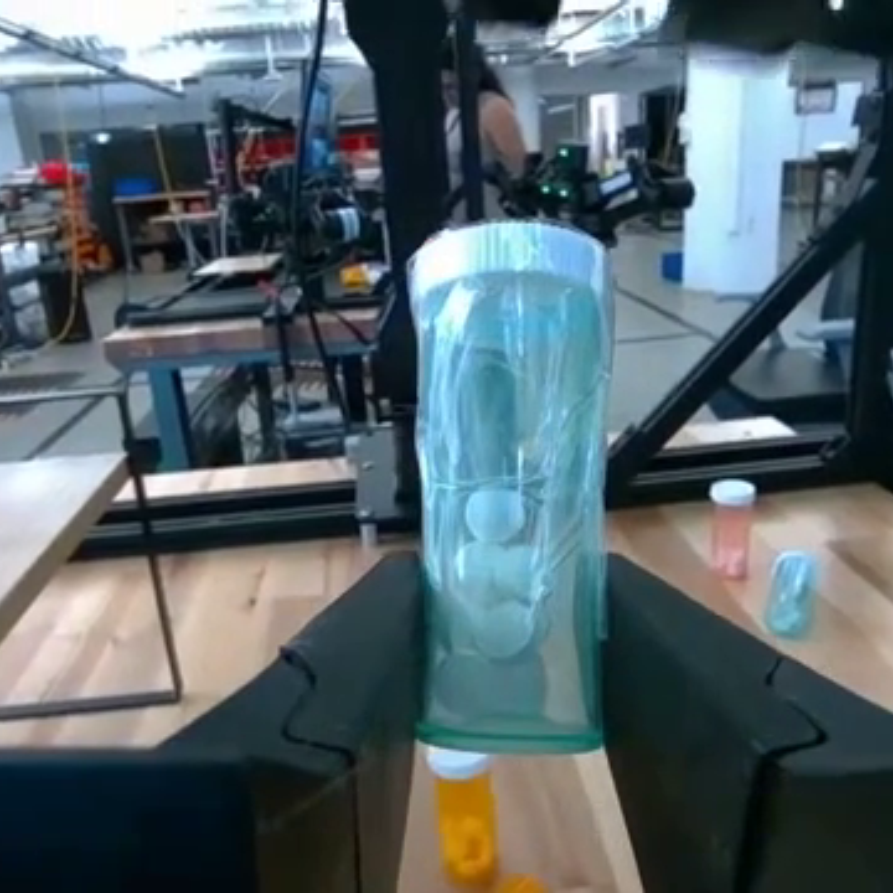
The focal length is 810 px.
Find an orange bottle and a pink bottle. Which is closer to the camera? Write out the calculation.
Orange bottle: pixel (465, 790), depth ≈ 30.9 cm
Pink bottle: pixel (733, 494), depth ≈ 52.3 cm
Depths: 30.9 < 52.3
Closer to the camera: orange bottle
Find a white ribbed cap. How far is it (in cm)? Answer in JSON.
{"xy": [497, 246], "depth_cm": 9.8}
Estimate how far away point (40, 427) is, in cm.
364.0
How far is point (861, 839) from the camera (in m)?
0.049
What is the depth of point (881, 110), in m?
0.575
